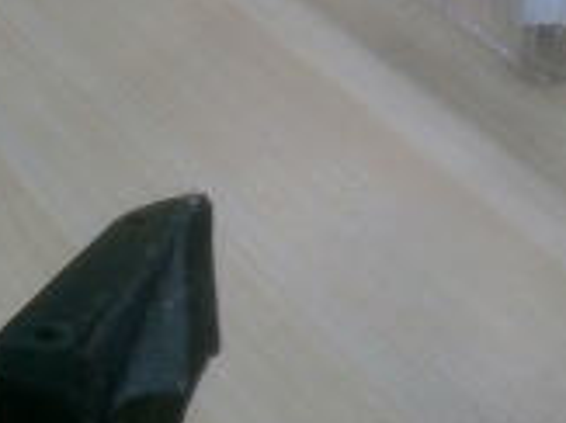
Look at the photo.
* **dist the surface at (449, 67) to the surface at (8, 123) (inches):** 5
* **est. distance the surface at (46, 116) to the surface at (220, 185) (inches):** 2
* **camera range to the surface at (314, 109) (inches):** 8
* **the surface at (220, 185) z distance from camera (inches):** 8
